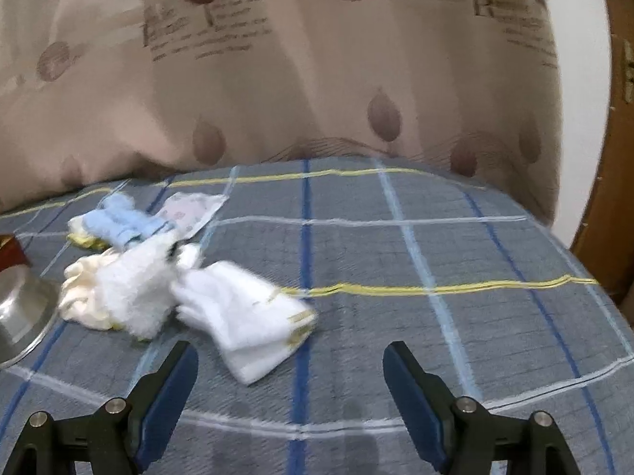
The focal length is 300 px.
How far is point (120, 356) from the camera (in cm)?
17.8
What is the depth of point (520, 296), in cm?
20.0
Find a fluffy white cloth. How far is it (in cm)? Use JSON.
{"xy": [255, 325], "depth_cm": 15.7}
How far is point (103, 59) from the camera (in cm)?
31.9
